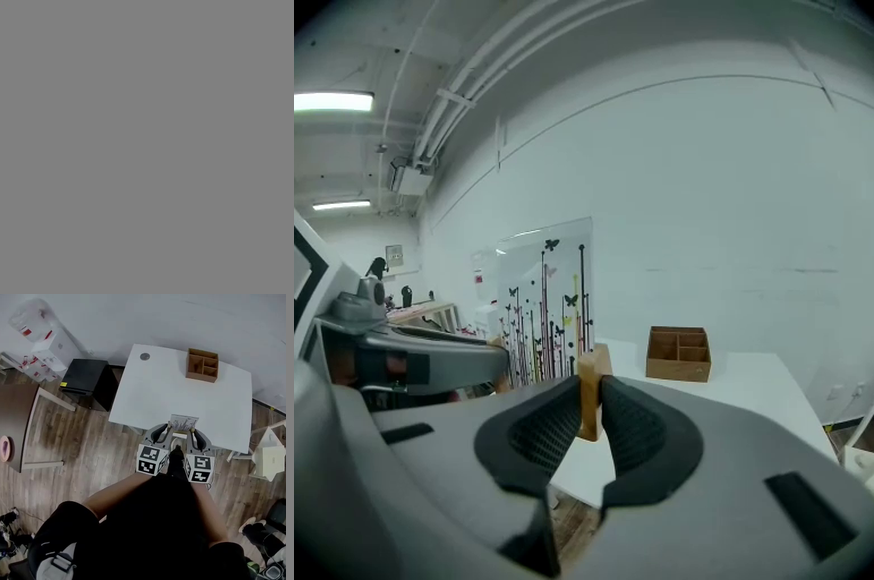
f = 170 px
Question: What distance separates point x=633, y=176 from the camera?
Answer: 2.5 ft

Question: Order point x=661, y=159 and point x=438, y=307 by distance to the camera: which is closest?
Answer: Point x=661, y=159

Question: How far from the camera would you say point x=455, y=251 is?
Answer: 6.6 ft

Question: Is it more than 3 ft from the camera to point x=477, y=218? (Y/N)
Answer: Y

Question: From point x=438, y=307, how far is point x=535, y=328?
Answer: 9.3 ft

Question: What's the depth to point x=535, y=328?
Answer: 0.4 ft

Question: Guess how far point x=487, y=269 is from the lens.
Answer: 4.2 ft

